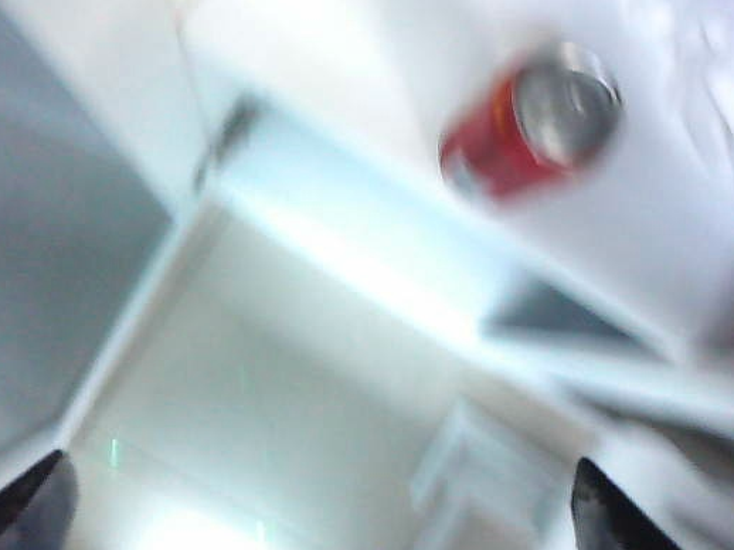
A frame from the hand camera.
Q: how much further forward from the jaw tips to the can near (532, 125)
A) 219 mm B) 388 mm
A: A)
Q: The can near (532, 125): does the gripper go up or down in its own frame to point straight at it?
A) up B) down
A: B)
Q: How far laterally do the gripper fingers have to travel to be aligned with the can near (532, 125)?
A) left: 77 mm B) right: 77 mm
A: B)
